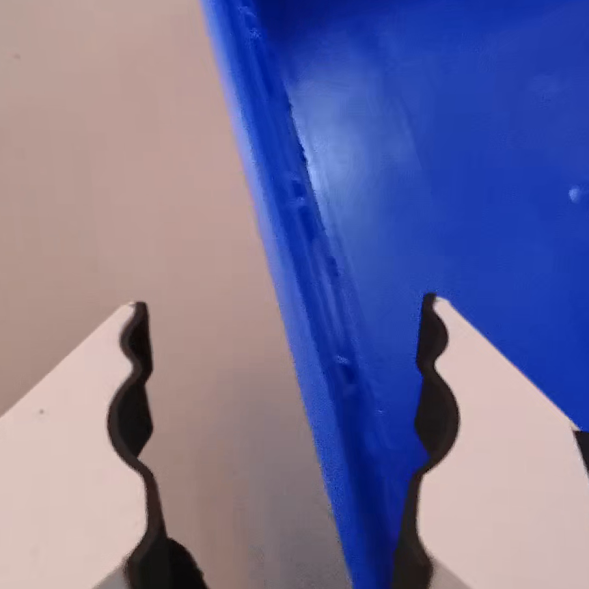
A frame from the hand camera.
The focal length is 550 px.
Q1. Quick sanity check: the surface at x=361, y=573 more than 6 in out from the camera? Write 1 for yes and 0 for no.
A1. 0

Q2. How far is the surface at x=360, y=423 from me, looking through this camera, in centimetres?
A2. Estimated at 14.6 cm.

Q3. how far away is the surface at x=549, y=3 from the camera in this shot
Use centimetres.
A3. It's about 22.1 cm away.

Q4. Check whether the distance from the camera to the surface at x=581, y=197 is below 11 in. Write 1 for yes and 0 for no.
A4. 1

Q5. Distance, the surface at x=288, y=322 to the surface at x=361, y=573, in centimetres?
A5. roughly 5.0 cm

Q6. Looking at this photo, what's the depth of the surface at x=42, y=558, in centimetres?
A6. Its depth is about 6.5 cm.

